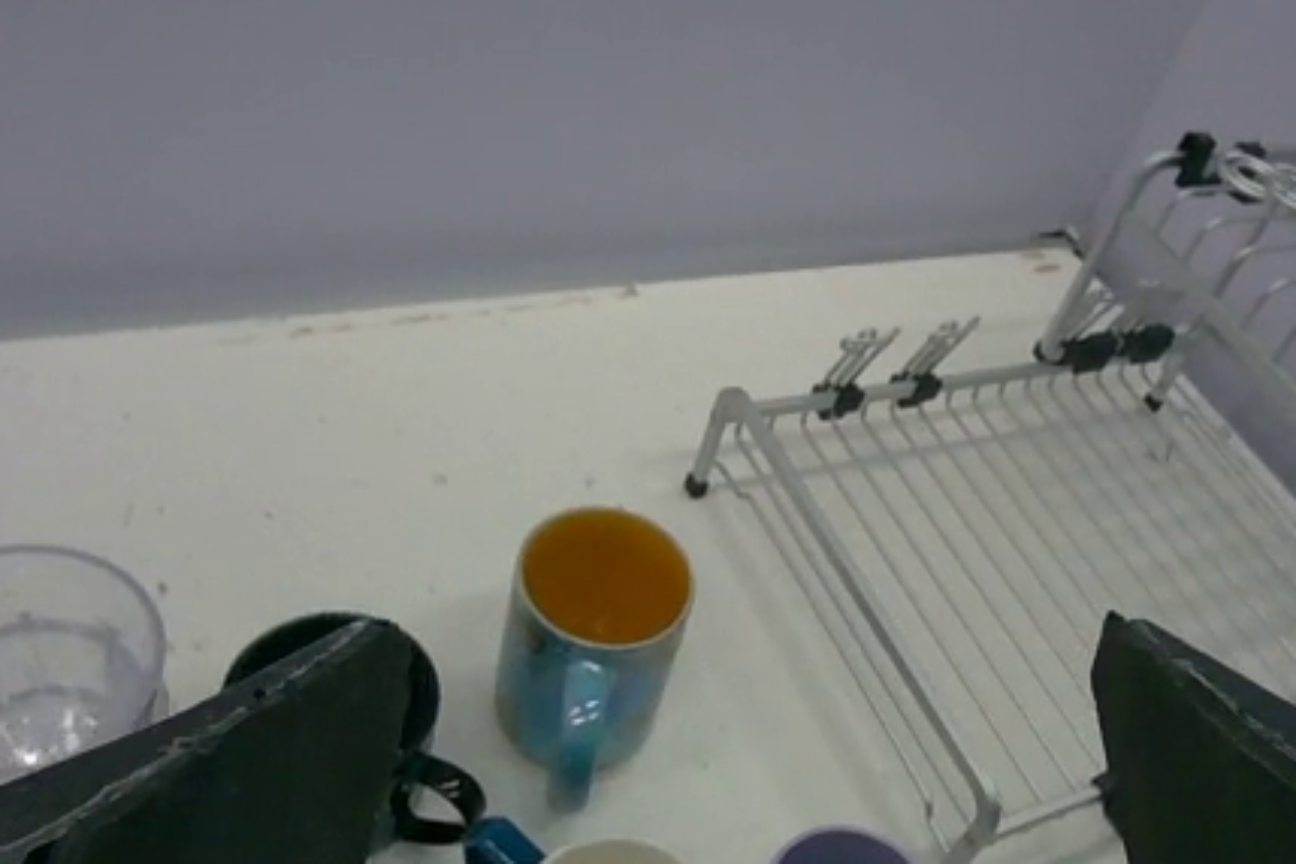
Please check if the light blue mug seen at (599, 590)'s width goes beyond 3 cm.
yes
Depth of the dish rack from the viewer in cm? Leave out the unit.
80.7
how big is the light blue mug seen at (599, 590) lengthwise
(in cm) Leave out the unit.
14.3
